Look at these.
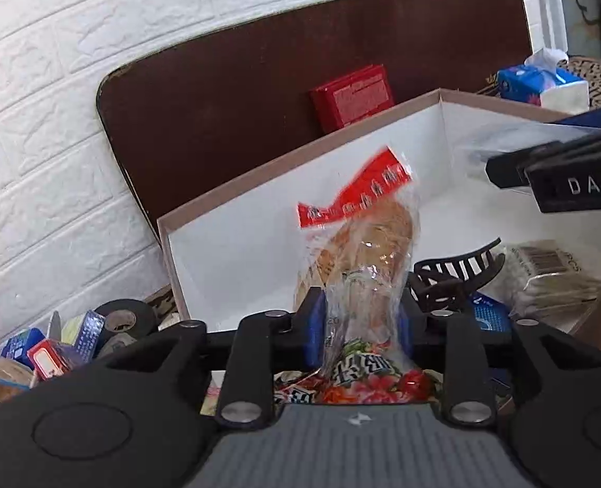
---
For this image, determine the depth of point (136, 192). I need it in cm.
39.2

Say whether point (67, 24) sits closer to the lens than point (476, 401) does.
Nope

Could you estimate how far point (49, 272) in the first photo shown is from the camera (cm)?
36.3

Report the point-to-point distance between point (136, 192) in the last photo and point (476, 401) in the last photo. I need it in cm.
39.8

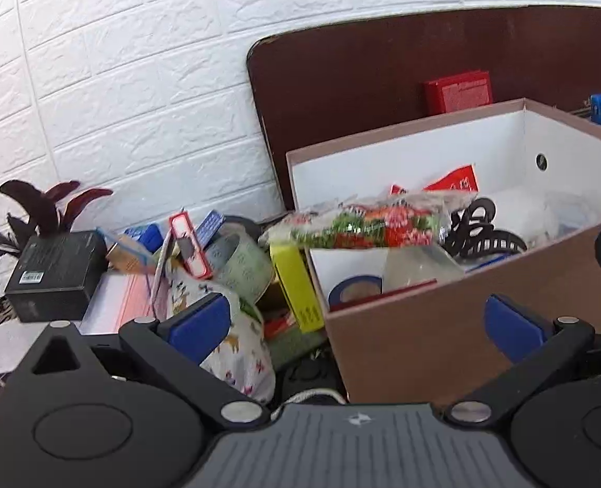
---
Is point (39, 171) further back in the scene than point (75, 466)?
Yep

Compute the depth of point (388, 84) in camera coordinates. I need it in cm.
48.0

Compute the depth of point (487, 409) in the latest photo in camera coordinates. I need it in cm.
6.2

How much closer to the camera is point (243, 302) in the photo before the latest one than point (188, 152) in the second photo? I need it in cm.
13.3

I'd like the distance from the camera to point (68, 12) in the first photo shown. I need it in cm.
30.2

